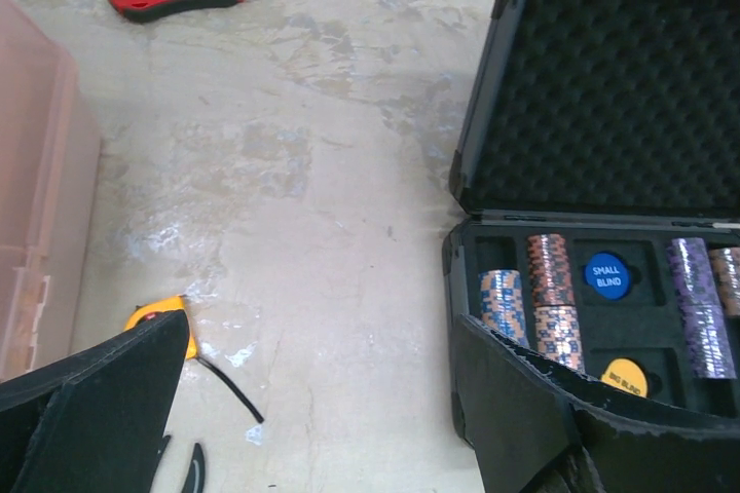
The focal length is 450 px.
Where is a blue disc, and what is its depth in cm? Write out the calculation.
Location: (605, 272)
Endpoints: (591, 258), (626, 293)
Size in the image = sqrt((626 - 591)^2 + (293 - 258)^2) = 49 px
True size ≈ 4.9 cm
Depth = focal length * true size / size in the image = 450 * 4.9 / 49 = 45.0 cm
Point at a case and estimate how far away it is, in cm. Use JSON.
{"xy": [612, 156], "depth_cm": 42.6}
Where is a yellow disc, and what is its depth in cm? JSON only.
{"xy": [624, 375], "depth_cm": 42.6}
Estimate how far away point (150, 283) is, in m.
0.41
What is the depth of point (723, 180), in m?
0.46
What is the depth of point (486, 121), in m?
0.38
